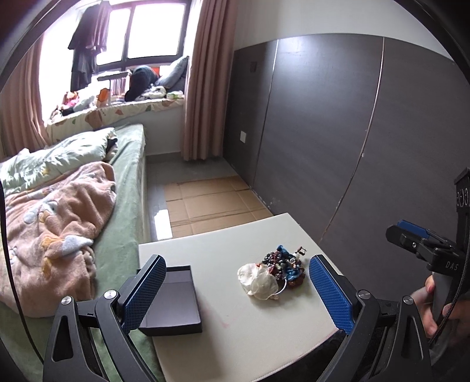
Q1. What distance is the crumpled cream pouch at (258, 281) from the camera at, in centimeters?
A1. ~33.1 centimeters

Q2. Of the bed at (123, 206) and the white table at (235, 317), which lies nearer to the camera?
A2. the white table

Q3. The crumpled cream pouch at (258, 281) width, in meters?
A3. ~0.063 meters

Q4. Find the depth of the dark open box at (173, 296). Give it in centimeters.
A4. ~25.9 centimeters

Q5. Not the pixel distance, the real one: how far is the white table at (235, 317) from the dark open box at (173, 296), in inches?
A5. ~4.7 inches

